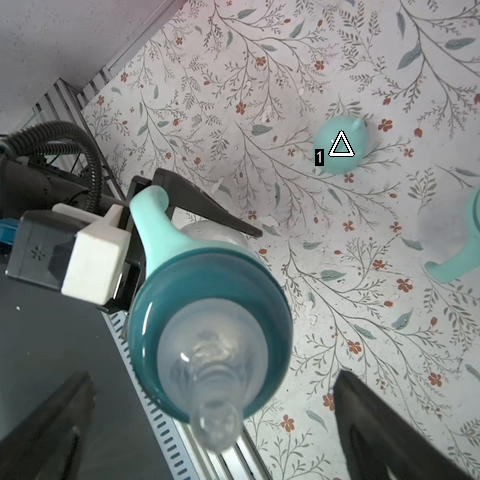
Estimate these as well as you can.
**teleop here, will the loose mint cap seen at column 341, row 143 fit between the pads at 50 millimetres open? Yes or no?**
No.

